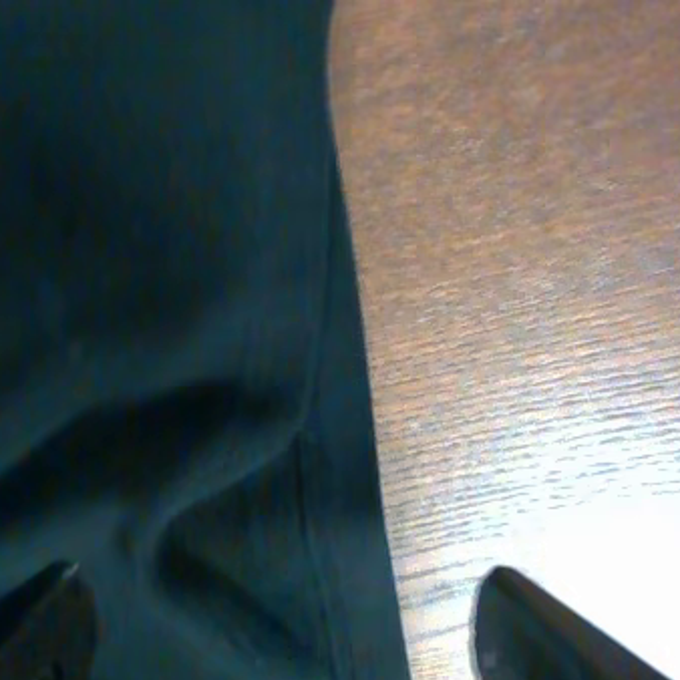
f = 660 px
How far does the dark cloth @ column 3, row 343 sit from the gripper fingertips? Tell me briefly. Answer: roughly 115 millimeters
